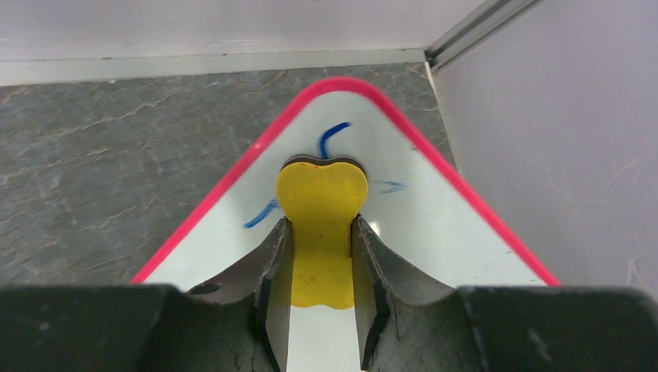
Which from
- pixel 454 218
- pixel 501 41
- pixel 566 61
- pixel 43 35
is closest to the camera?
pixel 454 218

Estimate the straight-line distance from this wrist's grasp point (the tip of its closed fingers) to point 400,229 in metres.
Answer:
0.038

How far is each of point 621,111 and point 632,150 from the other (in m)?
0.037

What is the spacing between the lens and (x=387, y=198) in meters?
0.154

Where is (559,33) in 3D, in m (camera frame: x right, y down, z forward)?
(0.237, -0.158, 0.341)

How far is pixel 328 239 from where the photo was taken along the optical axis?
0.137 m

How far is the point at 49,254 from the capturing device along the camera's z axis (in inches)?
10.44

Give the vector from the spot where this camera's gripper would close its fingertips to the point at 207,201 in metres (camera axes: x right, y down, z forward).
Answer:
(-0.056, -0.010, 0.011)

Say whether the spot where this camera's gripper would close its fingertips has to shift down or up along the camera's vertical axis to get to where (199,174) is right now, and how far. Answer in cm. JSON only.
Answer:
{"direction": "up", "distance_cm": 2.9}

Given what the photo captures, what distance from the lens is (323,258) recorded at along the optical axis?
0.454 feet

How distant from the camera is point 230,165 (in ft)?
1.078

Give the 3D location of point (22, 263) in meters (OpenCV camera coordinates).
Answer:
(-0.237, 0.060, 0.259)

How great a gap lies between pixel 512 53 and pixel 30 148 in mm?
488

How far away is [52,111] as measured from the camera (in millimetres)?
281

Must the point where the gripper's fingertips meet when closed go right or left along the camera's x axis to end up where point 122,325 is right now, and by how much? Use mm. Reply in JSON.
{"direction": "left", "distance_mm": 18}

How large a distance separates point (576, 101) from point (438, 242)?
0.294 metres

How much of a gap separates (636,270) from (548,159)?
0.134 m

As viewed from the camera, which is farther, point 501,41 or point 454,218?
point 501,41

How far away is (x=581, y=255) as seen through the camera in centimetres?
36.5

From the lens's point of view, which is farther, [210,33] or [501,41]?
[501,41]

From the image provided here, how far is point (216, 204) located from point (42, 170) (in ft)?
0.704

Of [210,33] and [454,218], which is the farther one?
[210,33]

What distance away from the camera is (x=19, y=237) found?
0.260m

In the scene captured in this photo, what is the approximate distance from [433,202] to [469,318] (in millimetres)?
125

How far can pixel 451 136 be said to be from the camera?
495mm

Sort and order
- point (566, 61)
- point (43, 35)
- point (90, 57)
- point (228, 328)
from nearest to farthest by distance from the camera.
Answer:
1. point (228, 328)
2. point (43, 35)
3. point (90, 57)
4. point (566, 61)

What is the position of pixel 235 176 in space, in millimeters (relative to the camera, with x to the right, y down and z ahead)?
(-42, -5, 155)
